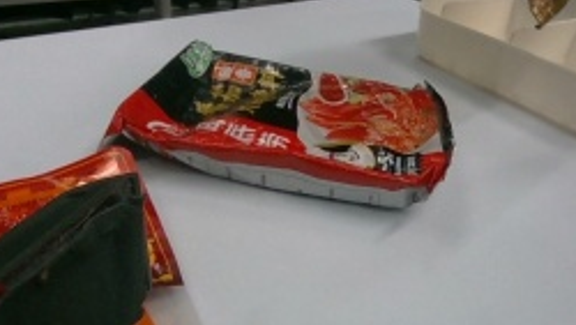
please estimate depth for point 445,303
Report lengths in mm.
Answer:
Approximately 232 millimeters
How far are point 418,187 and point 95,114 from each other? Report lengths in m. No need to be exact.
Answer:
Approximately 0.22 meters
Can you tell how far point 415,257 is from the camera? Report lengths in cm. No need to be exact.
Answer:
Approximately 26 centimeters
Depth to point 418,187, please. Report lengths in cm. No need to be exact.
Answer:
Approximately 26 centimeters
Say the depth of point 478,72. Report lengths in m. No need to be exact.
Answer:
Approximately 0.45 meters
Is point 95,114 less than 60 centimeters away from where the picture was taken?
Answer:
Yes
